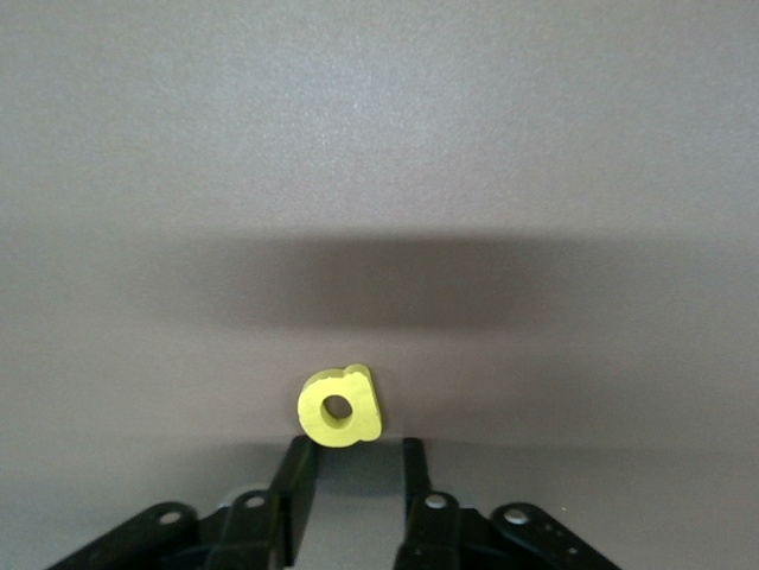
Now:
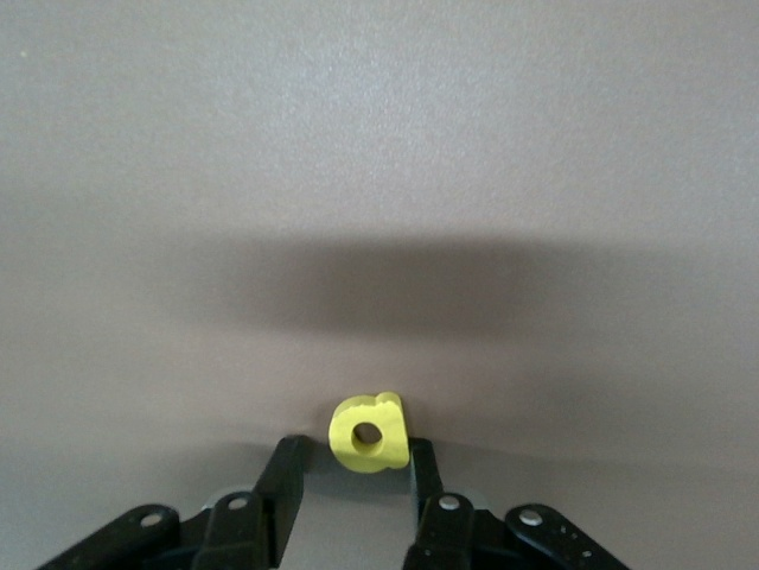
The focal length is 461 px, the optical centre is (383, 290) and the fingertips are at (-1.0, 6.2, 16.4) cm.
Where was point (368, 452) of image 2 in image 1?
[339, 426]
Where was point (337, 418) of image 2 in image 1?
[305, 392]
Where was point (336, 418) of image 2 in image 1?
[304, 393]
